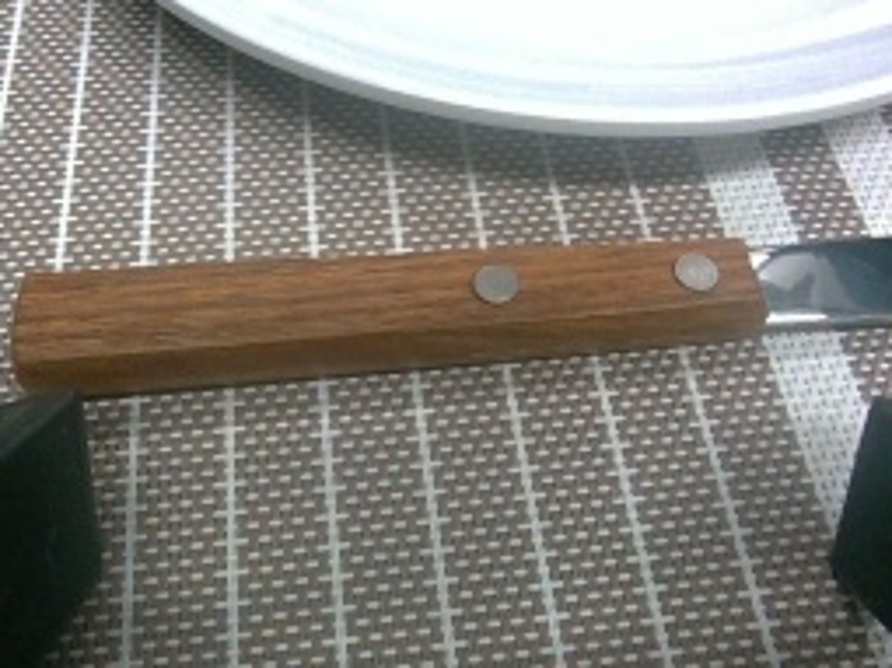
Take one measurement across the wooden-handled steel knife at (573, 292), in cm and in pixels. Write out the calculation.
Actual size ≈ 1.4 cm
Edge pixels: (571, 248), (577, 353)
Size in pixels = √((577 - 571)² + (353 - 248)²) = 105 px
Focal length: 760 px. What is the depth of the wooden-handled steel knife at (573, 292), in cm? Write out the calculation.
Distance = focal length · actual size / size in pixels = 760 · 1.4 / 105 = 10.1 cm
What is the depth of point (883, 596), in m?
0.083
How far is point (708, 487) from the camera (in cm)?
9.9
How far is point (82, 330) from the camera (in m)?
0.094
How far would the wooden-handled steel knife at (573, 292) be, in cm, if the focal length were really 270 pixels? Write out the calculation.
Distance = focal length · actual size / size in pixels = 270 · 1.4 / 105 = 3.6 cm
